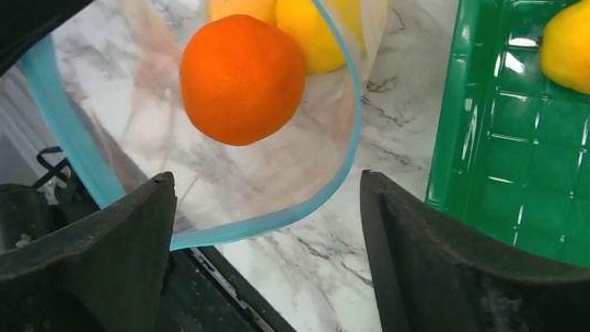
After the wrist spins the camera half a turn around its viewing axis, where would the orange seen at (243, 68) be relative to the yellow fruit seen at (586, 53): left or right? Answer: right
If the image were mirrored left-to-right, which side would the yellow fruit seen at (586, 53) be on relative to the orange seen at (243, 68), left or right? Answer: left
